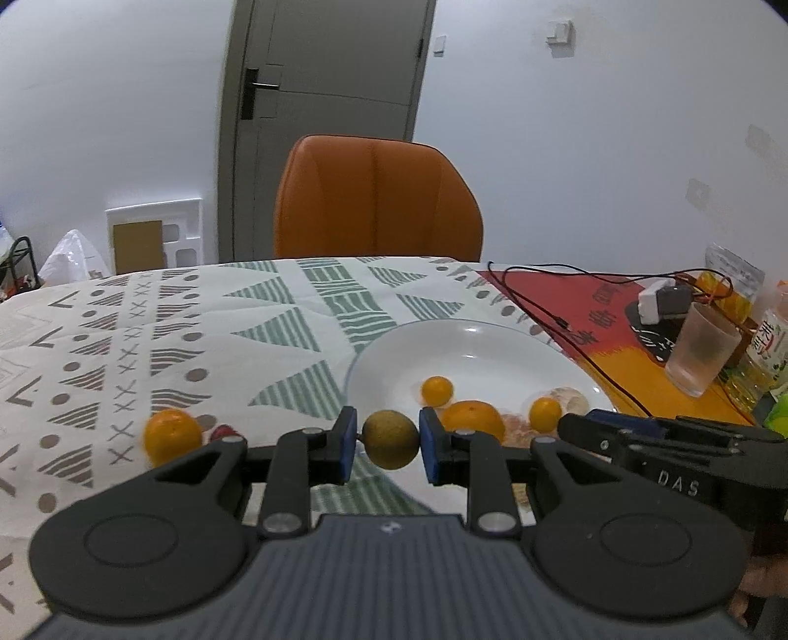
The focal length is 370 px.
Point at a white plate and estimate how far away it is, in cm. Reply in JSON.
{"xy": [505, 368], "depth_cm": 31.2}
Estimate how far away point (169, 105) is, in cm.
110.7
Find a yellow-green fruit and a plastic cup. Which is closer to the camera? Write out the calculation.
Yellow-green fruit: at (389, 434), depth ≈ 13.3 cm
Plastic cup: at (704, 338), depth ≈ 32.2 cm
Depths: 13.3 < 32.2
Answer: yellow-green fruit
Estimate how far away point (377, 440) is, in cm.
13.3
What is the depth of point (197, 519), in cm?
5.5
